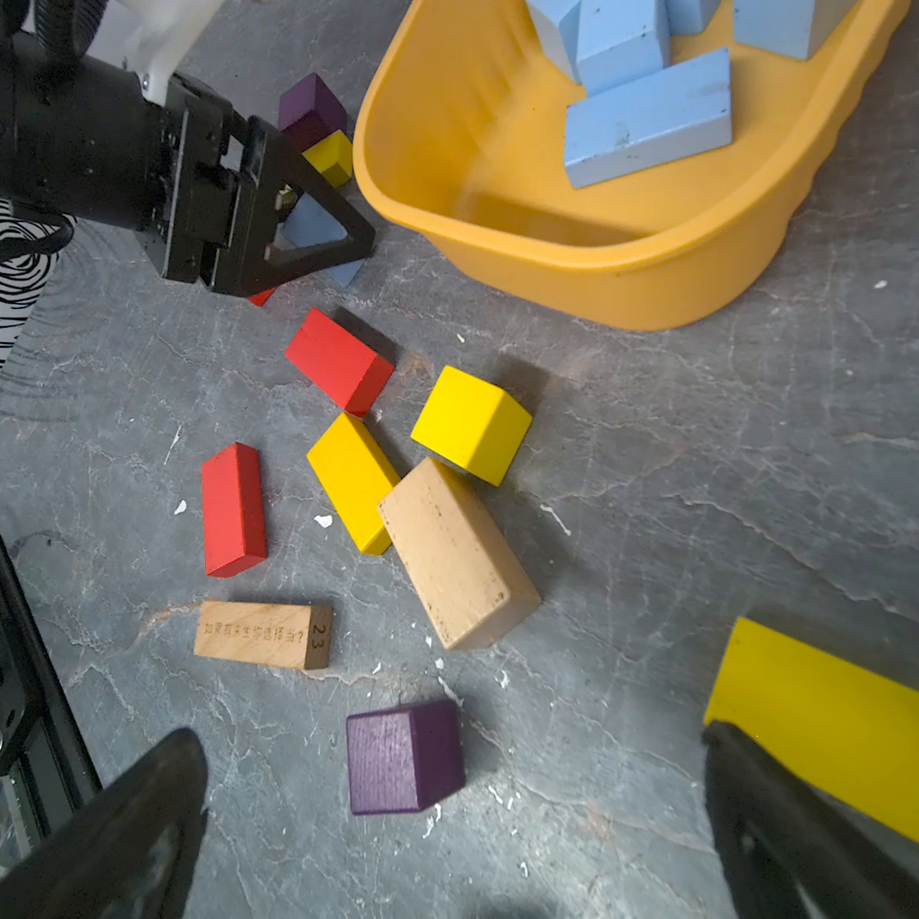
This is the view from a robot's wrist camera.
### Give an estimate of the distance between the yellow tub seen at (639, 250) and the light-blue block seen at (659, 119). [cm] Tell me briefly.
The yellow tub seen at (639, 250) and the light-blue block seen at (659, 119) are 9.5cm apart.

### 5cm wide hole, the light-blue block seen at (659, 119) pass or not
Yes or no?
yes

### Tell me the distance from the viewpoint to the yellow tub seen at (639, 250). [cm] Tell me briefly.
Looking through the camera, the yellow tub seen at (639, 250) is about 13.2cm away.

